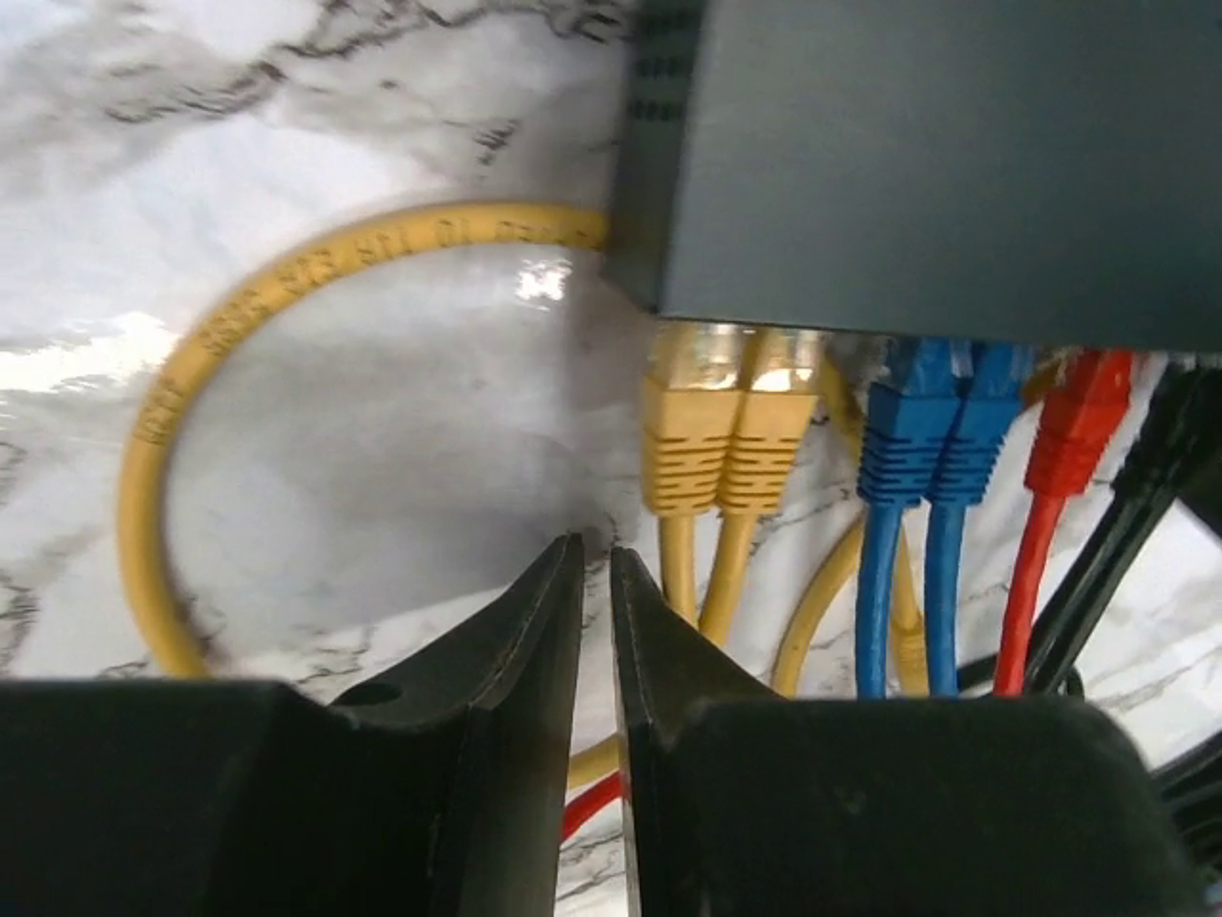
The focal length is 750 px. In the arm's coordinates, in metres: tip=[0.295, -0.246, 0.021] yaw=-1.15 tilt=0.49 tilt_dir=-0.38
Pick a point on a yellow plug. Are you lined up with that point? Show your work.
Yellow plug: pixel (690, 390)
Going straight down, the gripper lands at: (584, 561)
Gap right in the image ≈ 0.010 m
Gap up in the image ≈ 0.046 m
Image right, in the arm's axes = (cos(yaw), sin(yaw)) = (cos(-1.15), sin(-1.15)) = (0.408, -0.913)
Image up, in the arm's axes = (-sin(yaw), cos(yaw)) = (0.913, 0.408)
Move = gap right * image right + gap up * image up = 0.010 * (0.408, -0.913) + 0.046 * (0.913, 0.408) = (0.046, 0.010) m
Goal = tip + move = (0.295, -0.246) + (0.046, 0.010) = (0.341, -0.236) m
Length of the move = sqrt(0.046^2 + 0.010^2) = 0.047 m
Lined up (within 0.02 m)? 0.047 >= 0.02, so no
